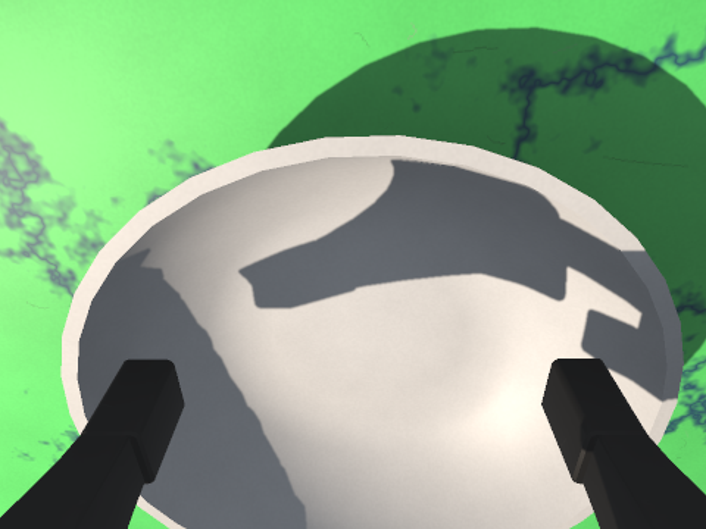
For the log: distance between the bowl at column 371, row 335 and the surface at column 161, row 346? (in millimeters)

roughly 50 millimeters

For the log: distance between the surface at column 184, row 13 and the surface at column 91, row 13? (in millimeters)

roughly 17 millimeters

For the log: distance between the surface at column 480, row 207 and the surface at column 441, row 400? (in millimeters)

roughly 64 millimeters

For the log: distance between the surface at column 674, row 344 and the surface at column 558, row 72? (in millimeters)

roughly 56 millimeters

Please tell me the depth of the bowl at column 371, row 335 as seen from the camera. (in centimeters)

roughly 12.8 centimeters

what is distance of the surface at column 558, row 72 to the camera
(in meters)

roughly 0.097 meters

